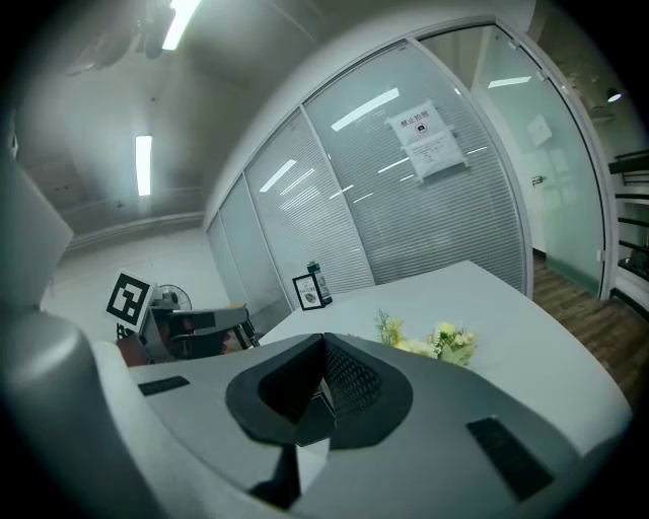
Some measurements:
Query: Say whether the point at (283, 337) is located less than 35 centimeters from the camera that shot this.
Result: No
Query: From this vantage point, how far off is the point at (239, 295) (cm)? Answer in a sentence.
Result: Looking through the camera, the point at (239, 295) is about 265.7 centimeters away.
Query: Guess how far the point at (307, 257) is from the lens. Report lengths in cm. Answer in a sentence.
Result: From the look of it, the point at (307, 257) is 144.5 centimeters from the camera.
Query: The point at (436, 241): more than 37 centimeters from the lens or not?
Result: Yes
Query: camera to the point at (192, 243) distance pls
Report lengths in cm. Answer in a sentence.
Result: The range from the camera to the point at (192, 243) is 284.0 centimeters.
